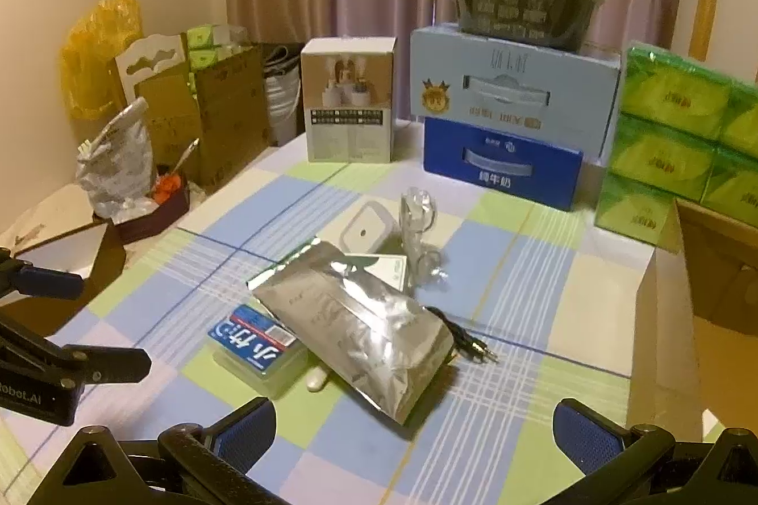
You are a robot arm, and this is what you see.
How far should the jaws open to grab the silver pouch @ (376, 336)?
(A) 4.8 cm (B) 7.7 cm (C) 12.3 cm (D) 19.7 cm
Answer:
(B)
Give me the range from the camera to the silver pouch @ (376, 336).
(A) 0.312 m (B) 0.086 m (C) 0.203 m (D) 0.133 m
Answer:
(A)
